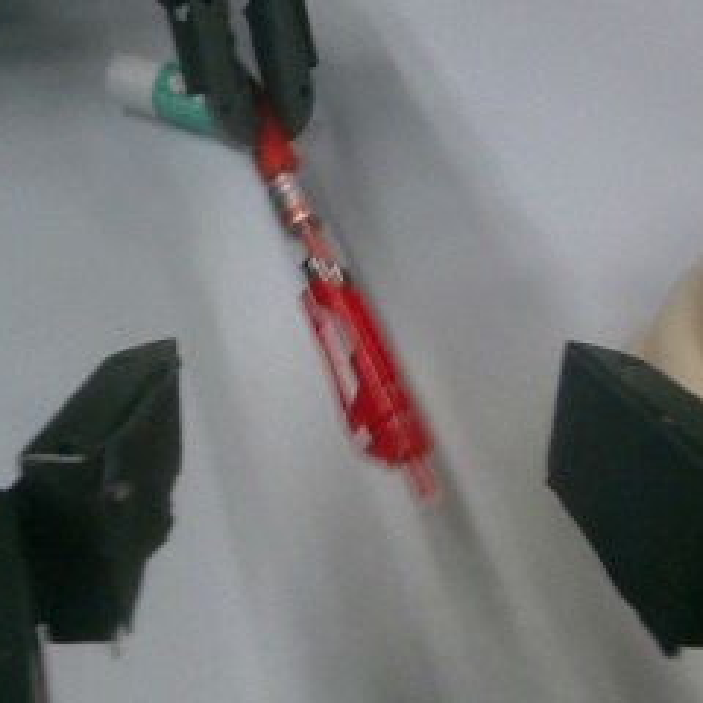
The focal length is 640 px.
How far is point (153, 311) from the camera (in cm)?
24.9
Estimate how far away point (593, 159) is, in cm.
28.6
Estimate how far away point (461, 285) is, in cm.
25.2
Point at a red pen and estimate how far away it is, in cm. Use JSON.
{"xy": [385, 423], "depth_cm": 13.3}
